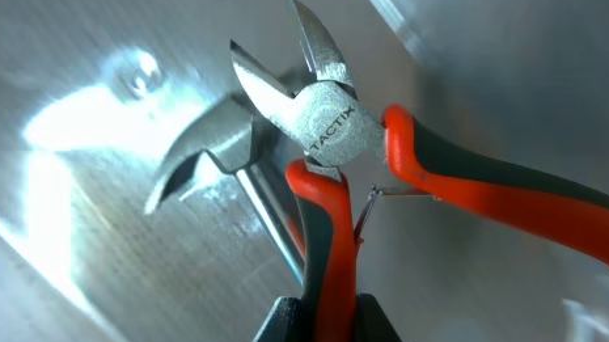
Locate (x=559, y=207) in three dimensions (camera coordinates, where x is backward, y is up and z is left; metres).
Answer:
(-0.084, -0.007, -0.052)

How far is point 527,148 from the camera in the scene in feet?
0.51

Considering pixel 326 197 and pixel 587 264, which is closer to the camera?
pixel 326 197

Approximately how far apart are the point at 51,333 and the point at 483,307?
0.17 m

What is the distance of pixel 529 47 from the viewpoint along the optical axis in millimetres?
149

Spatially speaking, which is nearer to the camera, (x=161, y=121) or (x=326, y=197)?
(x=326, y=197)

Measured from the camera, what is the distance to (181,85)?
0.496ft

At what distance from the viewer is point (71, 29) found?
5.83 inches

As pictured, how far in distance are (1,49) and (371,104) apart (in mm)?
130

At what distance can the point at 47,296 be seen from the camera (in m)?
0.17

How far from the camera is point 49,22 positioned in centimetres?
14.8

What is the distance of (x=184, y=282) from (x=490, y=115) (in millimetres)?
132

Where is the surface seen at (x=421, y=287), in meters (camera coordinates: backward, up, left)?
(-0.167, -0.046, -0.046)

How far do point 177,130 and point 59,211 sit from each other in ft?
0.18

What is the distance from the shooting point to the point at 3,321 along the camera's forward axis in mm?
171

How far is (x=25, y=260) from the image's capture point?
0.17 metres

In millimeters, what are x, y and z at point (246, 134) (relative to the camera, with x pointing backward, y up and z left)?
(-144, 12, 19)

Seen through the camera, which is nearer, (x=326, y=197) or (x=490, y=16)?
(x=326, y=197)

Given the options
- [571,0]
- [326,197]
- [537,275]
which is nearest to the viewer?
[326,197]

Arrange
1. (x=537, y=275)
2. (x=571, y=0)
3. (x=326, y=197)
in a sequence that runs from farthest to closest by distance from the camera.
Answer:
(x=537, y=275)
(x=571, y=0)
(x=326, y=197)

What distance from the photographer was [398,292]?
6.58 inches

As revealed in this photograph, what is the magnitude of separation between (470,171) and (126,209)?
127 mm

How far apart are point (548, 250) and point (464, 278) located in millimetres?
35
